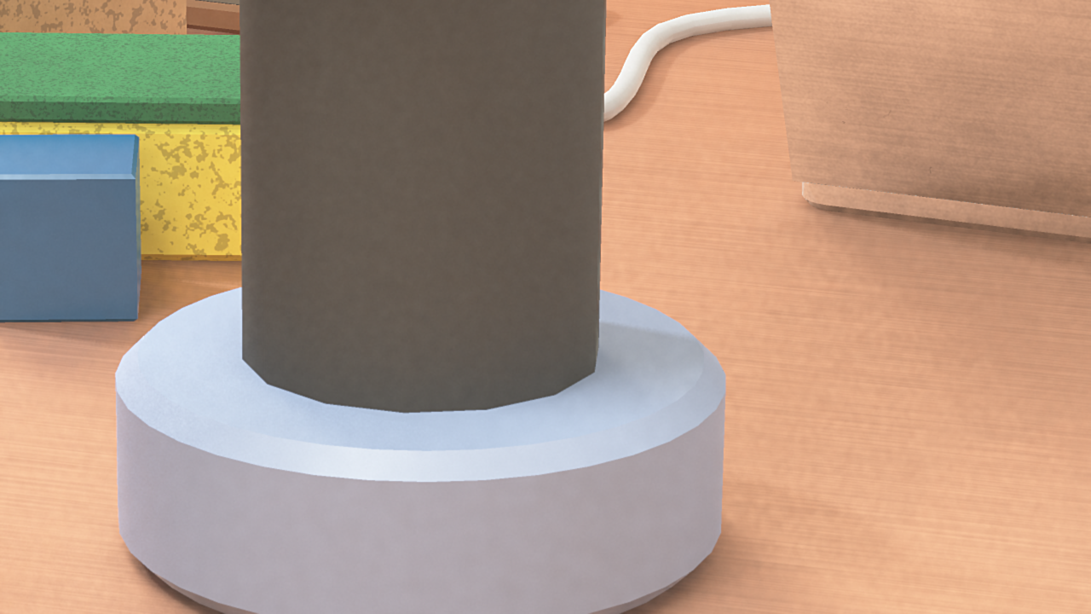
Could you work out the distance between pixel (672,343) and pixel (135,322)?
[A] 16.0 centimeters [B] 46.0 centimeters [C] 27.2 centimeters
A
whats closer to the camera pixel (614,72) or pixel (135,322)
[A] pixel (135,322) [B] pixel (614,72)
A
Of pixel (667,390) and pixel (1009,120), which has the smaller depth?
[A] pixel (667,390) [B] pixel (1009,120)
A
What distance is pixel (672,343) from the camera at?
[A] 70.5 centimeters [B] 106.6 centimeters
A
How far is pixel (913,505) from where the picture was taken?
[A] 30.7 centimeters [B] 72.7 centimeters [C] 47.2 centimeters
B
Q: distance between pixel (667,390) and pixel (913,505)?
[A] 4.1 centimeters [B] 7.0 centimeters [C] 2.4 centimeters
B
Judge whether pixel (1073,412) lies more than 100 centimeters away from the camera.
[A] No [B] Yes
A
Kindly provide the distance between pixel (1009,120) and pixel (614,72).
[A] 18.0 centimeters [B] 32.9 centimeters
A
